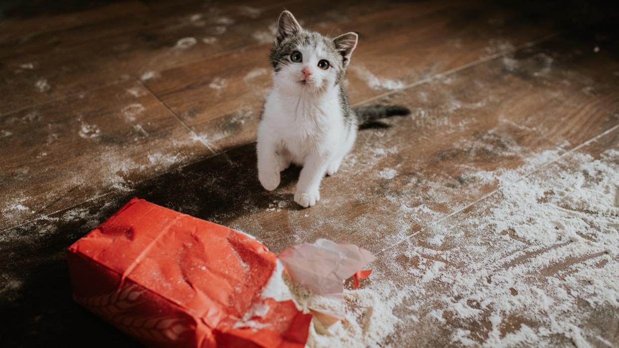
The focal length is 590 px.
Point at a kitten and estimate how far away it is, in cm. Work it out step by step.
Pixel: (309, 109)
Edges: (299, 204), (316, 33)
Span in pixels = sqrt((316 - 299)**2 + (204 - 33)**2) = 172 px
Real span ~ 18.0 cm
Distance from the camera = focal length * real span / span in pixels = 590 * 18.0 / 172 = 61.7 cm
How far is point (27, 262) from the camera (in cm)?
57.7
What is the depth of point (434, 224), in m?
0.648
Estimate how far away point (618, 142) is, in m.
0.787
